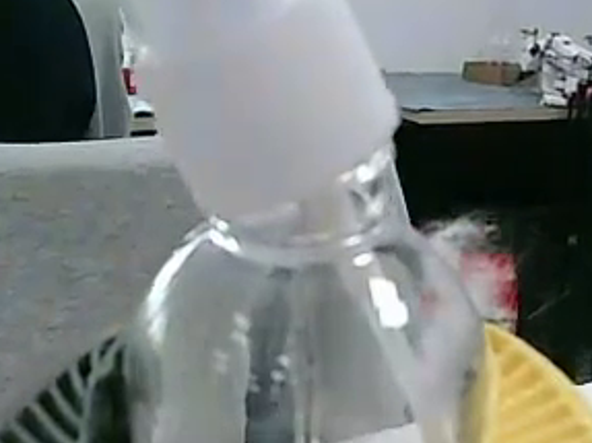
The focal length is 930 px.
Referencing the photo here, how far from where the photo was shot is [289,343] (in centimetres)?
14.1

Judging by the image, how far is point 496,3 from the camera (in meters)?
3.098

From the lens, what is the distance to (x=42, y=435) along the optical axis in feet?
0.442

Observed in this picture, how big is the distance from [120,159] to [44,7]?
15.31 inches

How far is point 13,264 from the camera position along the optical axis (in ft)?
1.685

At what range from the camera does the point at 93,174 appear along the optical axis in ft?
1.688

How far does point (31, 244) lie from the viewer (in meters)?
0.513

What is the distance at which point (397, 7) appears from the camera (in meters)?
2.988

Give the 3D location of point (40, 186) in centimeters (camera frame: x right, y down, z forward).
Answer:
(-14.1, -1.9, 50.7)

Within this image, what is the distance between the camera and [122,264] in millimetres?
536

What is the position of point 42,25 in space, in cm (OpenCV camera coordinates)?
(-23.6, -18.2, 84.6)

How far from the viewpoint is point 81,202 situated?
516mm

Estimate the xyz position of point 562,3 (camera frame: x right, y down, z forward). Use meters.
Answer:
(0.904, -0.745, 3.171)
